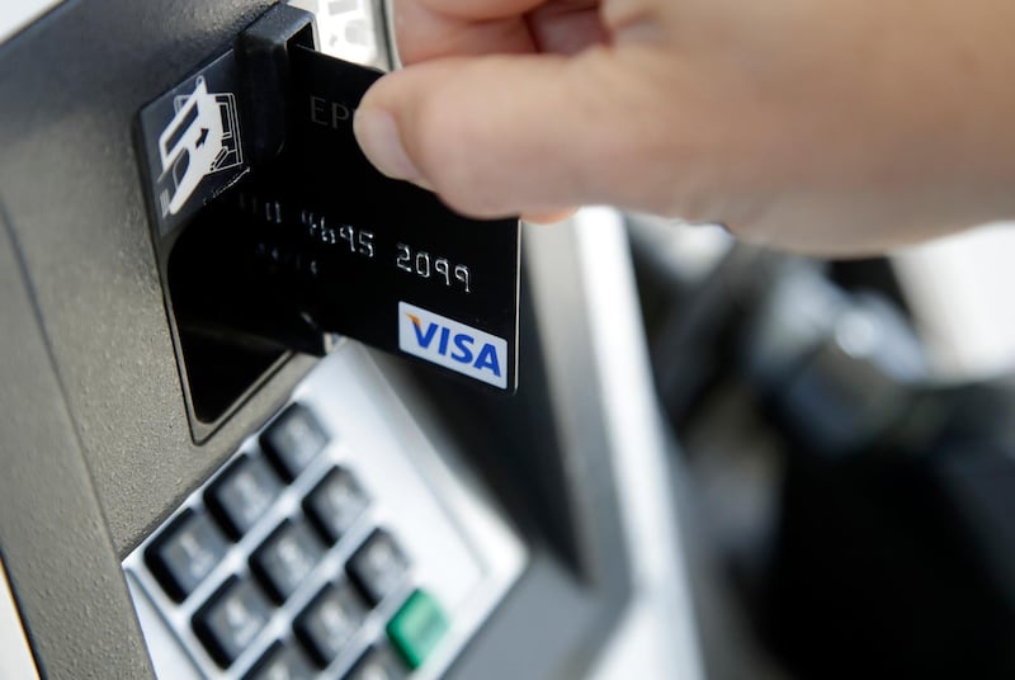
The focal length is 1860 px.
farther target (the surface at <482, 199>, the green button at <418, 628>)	The green button at <418, 628>.
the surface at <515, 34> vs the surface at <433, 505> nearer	The surface at <515, 34>.
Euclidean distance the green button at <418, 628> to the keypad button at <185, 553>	2.3 inches.
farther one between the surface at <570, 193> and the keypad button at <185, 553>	The keypad button at <185, 553>.
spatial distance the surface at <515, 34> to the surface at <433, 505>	3.9 inches.
